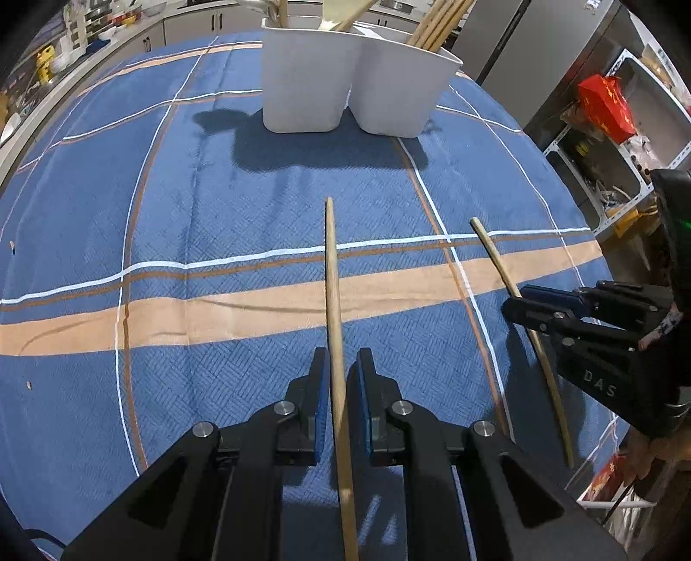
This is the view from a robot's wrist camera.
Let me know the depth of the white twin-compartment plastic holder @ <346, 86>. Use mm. Somewhere near 155 millimetres.
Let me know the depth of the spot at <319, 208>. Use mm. Somewhere near 164 millimetres.
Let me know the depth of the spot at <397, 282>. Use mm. Somewhere near 155 millimetres.
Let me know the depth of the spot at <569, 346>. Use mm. Somewhere near 95 millimetres.
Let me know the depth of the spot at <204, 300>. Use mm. Somewhere near 127 millimetres.
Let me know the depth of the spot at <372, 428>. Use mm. Somewhere near 72 millimetres.
